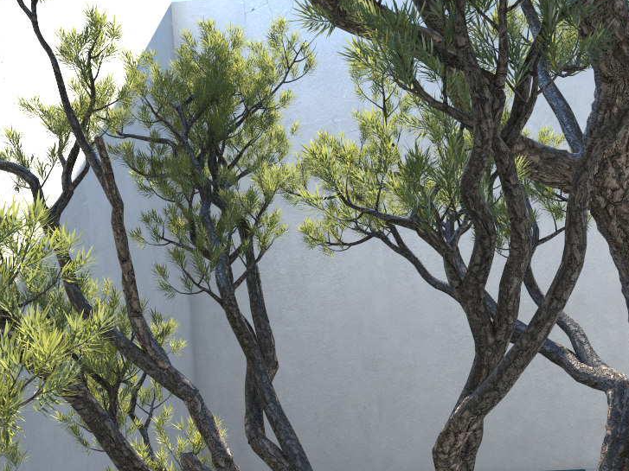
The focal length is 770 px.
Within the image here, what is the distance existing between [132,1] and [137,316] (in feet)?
9.22

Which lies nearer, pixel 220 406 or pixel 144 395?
pixel 144 395

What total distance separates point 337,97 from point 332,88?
0.19ft

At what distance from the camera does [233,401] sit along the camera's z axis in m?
4.33

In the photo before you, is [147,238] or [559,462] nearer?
[147,238]

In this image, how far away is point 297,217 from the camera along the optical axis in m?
4.33

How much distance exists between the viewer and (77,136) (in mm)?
1397

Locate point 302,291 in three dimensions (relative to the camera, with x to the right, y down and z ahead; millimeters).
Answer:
(-67, 317, 4304)

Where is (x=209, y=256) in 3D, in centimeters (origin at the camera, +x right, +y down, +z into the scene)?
(-24, 5, 180)

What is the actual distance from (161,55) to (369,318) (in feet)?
5.95

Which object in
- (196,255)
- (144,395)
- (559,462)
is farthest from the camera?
(559,462)

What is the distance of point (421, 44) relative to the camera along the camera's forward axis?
803 mm

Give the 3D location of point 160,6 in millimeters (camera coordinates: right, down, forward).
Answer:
(-827, -1234, 4265)

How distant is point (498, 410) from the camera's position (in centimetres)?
414

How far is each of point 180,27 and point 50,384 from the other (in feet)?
13.2

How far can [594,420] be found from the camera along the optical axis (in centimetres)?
407

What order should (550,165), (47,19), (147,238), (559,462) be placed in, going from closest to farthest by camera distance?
(550,165) < (47,19) < (147,238) < (559,462)

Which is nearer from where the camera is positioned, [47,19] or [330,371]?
[47,19]

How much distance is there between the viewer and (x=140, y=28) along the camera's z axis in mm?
3912

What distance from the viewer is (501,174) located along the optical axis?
88 cm

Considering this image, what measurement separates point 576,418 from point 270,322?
178 centimetres

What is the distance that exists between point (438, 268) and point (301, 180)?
209cm

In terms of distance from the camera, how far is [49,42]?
2.90m
